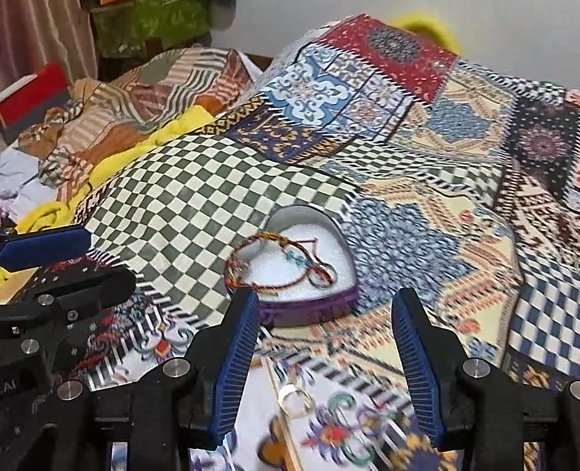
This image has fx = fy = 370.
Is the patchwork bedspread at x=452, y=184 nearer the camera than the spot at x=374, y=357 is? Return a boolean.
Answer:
False
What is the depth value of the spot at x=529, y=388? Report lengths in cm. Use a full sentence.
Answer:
In camera coordinates, the spot at x=529, y=388 has a depth of 6.7 cm.
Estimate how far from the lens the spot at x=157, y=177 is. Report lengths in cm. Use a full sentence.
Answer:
The spot at x=157, y=177 lies at roughly 36.1 cm from the camera.
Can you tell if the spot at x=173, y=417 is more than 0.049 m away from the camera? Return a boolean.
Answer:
True
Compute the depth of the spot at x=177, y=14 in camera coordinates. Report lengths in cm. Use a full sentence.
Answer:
The spot at x=177, y=14 is at a depth of 136.8 cm.
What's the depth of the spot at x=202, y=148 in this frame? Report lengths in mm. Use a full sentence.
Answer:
The spot at x=202, y=148 is at a depth of 390 mm.
